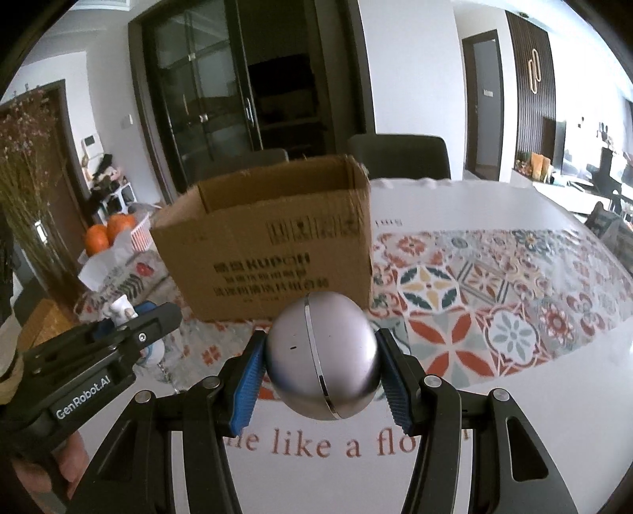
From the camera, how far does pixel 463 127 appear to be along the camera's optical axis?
1144mm

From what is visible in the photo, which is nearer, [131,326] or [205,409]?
[205,409]

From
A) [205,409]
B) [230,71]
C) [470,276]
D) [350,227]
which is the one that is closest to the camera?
[205,409]

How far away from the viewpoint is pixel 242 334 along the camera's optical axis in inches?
11.21

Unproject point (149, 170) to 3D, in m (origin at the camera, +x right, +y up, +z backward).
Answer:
(-1.293, 0.771, -1.398)

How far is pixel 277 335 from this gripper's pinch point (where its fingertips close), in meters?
0.034

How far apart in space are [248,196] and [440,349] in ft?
1.060

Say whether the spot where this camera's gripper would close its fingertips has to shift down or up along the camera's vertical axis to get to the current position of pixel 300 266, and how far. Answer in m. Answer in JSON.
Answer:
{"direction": "up", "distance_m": 0.042}

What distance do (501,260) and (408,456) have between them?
1.078 ft

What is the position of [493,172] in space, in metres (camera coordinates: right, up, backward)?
(2.302, 1.322, -2.429)

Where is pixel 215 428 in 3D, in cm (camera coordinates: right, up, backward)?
(-3.1, -4.6, -5.6)

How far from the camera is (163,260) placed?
0.776 ft

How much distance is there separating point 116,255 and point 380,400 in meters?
0.472

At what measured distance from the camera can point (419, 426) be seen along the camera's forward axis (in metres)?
0.061

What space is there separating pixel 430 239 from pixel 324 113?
4.688 ft

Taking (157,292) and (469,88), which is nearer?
(157,292)

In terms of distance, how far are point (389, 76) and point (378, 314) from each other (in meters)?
1.398

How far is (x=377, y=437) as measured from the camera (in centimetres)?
17.2

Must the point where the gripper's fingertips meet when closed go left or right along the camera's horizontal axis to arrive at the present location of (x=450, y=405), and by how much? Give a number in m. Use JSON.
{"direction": "right", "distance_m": 0.039}

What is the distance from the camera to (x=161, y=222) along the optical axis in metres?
0.233

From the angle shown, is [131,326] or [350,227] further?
[350,227]

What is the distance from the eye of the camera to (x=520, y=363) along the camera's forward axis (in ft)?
0.615

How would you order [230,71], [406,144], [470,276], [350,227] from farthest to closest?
[230,71]
[406,144]
[470,276]
[350,227]

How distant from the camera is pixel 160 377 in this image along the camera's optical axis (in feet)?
0.779

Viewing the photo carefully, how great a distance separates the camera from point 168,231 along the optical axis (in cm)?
21.2

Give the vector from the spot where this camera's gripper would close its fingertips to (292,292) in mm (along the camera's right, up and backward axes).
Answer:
(-31, 14, -136)

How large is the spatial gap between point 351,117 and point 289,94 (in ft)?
1.469
